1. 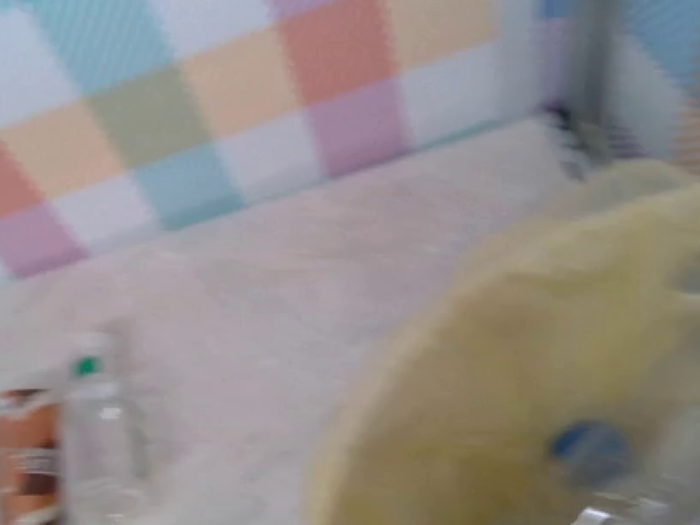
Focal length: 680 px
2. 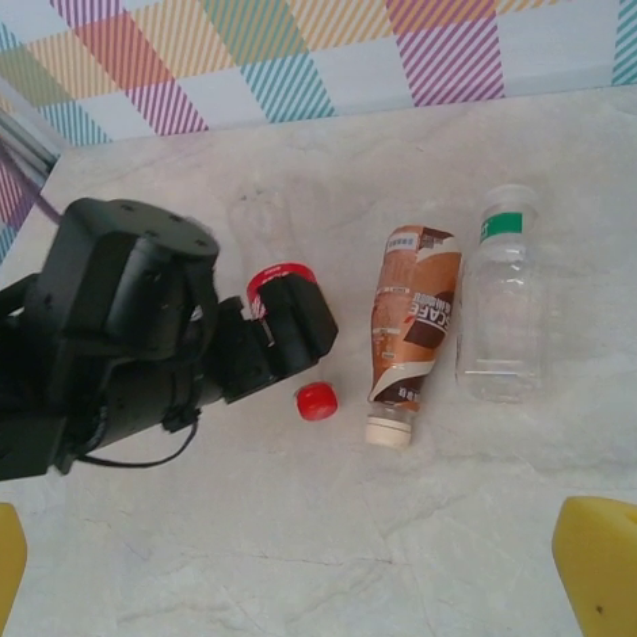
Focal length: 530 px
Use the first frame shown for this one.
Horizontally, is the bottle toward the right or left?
left

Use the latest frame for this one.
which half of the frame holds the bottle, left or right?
right

